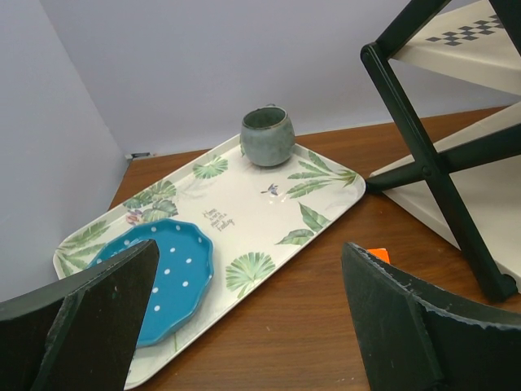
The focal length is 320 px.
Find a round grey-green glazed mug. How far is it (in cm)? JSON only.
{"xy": [266, 136], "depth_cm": 52.7}
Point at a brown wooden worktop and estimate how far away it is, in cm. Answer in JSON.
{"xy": [293, 326], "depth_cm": 36.9}
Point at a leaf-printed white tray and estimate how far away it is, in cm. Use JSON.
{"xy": [269, 212], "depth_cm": 50.1}
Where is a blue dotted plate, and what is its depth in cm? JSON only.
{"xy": [167, 277], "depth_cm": 42.8}
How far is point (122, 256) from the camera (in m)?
0.12
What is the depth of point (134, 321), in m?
0.12
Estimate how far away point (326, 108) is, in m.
0.65
